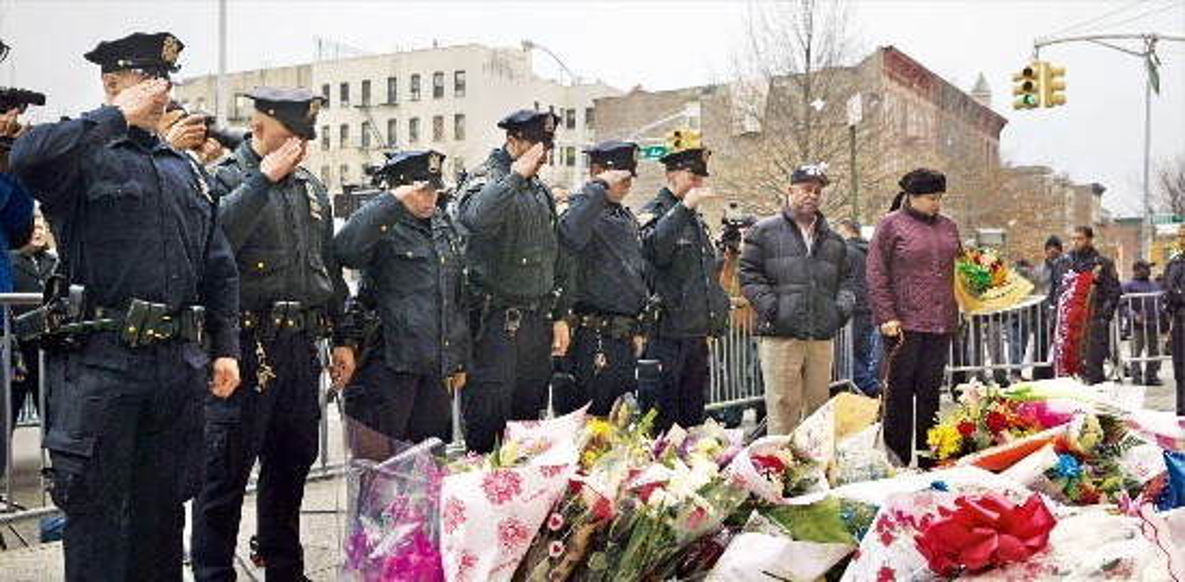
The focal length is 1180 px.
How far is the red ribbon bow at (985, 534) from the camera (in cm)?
276.0
